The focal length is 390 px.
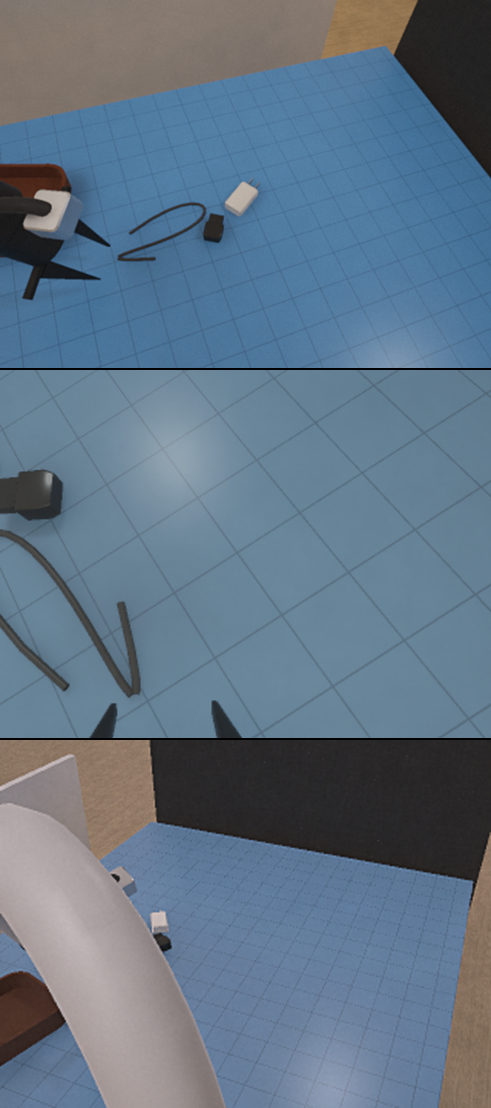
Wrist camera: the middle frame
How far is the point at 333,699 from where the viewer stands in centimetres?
20.4

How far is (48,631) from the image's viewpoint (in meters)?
0.212

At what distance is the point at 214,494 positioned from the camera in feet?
0.783

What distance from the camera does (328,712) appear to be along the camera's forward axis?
0.202 meters

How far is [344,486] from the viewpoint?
24.0 centimetres

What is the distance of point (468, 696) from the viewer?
0.206 m

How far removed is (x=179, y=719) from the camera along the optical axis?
7.83 inches

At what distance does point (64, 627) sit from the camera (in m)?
0.213
